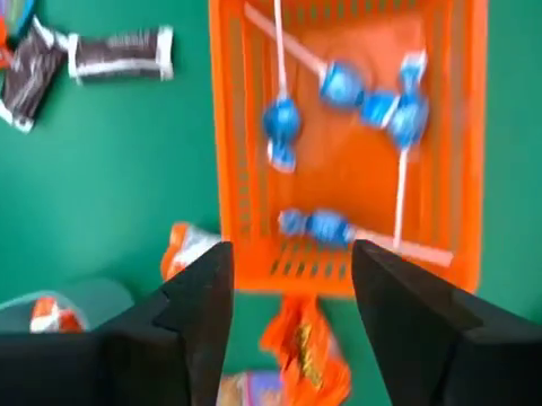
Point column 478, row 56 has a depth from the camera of 14.5 centimeters.
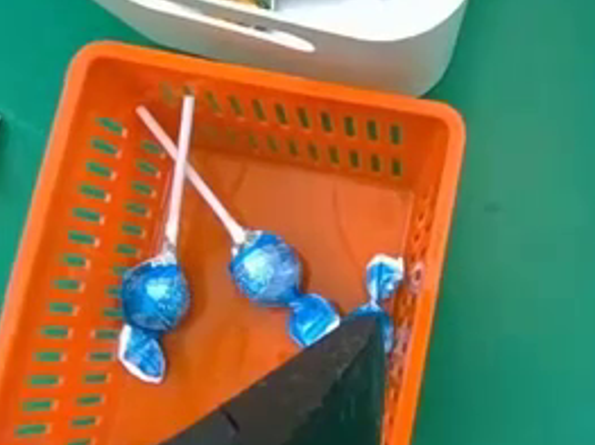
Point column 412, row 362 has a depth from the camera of 19.6 centimeters.
